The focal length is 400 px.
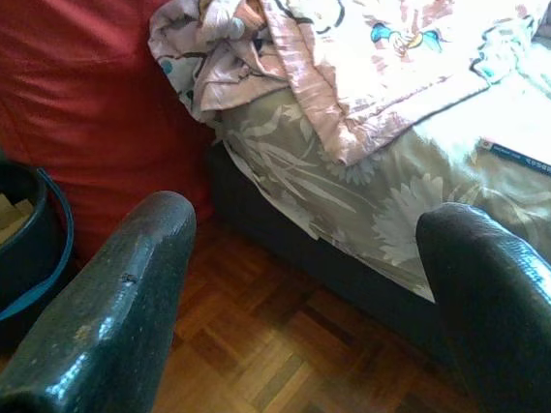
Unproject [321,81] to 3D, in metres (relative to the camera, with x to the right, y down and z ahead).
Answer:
(0.070, -0.193, 0.594)

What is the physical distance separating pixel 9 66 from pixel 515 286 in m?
0.731

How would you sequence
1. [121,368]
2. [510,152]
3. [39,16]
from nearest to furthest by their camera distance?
[121,368]
[510,152]
[39,16]

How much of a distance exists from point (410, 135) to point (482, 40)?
0.293 m

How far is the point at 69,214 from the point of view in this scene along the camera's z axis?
719 mm

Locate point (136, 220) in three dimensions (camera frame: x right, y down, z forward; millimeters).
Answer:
(-29, 3, 82)

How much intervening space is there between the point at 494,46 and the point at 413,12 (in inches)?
6.85

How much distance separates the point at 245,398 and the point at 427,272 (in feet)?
2.238

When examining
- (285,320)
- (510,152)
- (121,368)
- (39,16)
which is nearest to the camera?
(121,368)

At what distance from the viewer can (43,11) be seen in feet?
1.843

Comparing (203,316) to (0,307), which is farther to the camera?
(203,316)

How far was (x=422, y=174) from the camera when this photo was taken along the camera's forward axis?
1.670ft

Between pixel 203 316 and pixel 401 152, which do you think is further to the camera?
pixel 203 316

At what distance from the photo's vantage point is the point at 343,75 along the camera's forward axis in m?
0.584

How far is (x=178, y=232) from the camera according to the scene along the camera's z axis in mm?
85

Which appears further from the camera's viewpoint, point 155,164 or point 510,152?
point 155,164

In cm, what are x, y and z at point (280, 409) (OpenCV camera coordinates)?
(0.8, 35.2, 67.5)

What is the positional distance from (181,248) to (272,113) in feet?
1.861

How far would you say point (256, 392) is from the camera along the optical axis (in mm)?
698

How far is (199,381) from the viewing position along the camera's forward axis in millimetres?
718

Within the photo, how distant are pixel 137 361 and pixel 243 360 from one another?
728mm

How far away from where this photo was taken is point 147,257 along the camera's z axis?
0.069 meters

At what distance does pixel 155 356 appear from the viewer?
72mm
